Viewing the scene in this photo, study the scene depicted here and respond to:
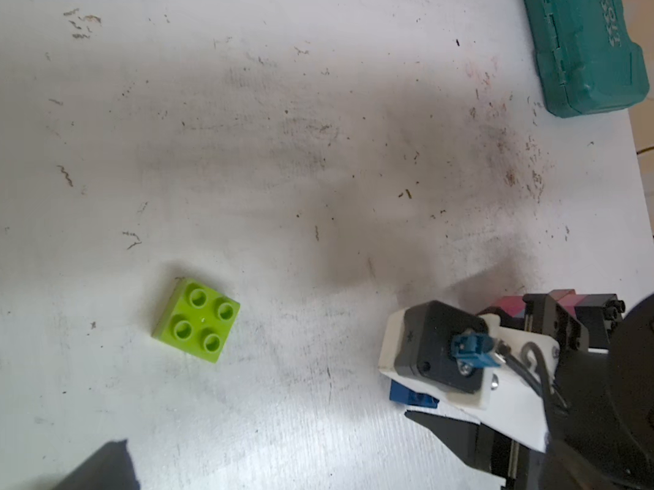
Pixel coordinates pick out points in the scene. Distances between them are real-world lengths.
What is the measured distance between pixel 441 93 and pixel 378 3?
0.303 ft

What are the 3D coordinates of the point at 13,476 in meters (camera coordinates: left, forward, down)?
(0.134, 0.181, 0.093)

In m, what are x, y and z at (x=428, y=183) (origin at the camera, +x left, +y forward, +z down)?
(-0.088, 0.347, -0.050)

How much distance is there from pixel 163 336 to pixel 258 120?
0.448 ft

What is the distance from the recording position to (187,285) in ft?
0.686

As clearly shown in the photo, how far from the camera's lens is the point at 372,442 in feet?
0.942

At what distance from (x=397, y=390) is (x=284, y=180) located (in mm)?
161

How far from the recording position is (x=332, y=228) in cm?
28.7

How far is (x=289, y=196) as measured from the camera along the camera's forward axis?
0.270 metres

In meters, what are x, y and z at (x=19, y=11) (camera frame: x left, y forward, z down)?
(0.149, 0.199, -0.107)

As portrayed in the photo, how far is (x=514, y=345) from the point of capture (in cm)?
19.3

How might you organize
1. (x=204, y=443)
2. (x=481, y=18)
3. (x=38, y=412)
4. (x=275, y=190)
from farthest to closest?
(x=481, y=18) → (x=275, y=190) → (x=204, y=443) → (x=38, y=412)

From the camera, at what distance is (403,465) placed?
0.986ft

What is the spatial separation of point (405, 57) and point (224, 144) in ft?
0.622

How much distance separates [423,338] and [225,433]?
12.7cm

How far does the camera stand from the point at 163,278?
0.222 meters

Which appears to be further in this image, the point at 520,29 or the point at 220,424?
the point at 520,29

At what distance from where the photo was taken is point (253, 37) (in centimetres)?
26.9

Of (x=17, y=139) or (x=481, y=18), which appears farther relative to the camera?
(x=481, y=18)

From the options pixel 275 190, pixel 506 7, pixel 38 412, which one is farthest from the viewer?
pixel 506 7

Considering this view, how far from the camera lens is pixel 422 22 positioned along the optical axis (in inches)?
14.39

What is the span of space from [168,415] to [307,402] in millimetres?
84

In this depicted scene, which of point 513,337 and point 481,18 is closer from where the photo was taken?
point 513,337
